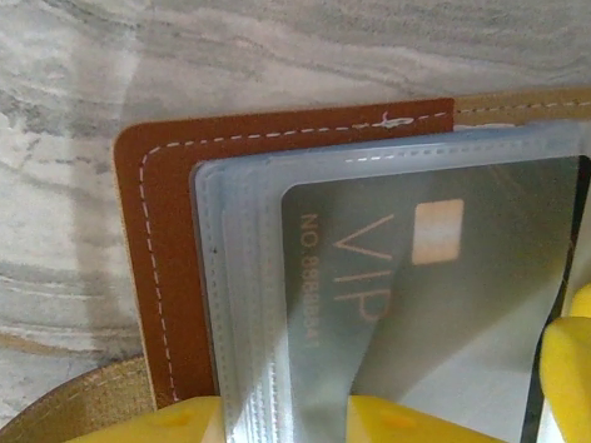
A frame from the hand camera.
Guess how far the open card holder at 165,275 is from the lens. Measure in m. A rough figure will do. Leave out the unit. 0.08
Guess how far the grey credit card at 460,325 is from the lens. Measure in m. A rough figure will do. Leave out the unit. 0.09
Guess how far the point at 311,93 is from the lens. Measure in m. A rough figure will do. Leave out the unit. 0.08
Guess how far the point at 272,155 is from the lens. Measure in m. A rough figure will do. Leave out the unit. 0.08
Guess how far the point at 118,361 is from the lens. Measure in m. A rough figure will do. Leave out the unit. 0.09
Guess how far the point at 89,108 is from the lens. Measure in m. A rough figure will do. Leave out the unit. 0.07
